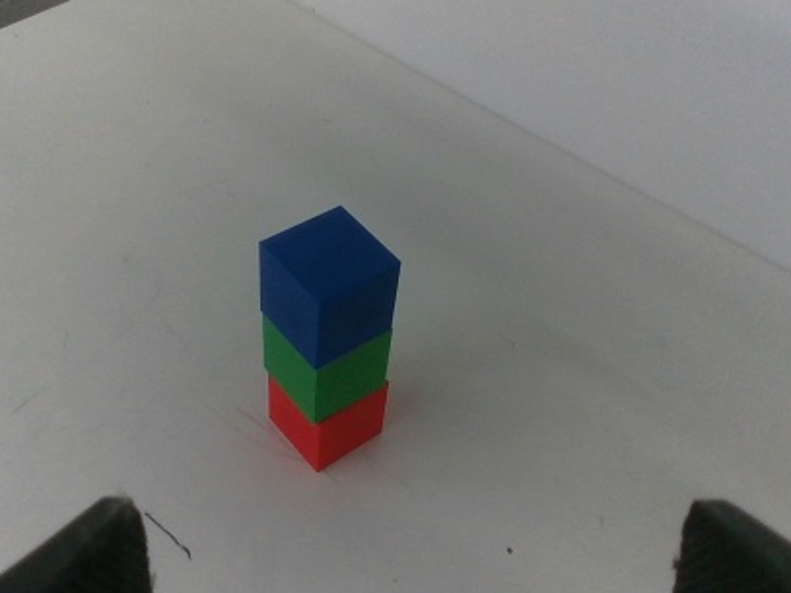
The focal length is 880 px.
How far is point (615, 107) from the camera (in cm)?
70.6
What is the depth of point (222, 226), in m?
0.649
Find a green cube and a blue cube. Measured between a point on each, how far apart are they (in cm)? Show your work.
Green cube: pixel (323, 389), depth ≈ 46.0 cm
Blue cube: pixel (327, 265), depth ≈ 42.0 cm
Offset in the image plane ≈ 6.3 cm
Depth offset = 46.0 − 42.0 = 4.0 cm
Total distance = √(offset in the image plane² + depth offset²) = √(6.3² + 4.0²) = 7.5 cm
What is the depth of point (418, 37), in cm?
80.2
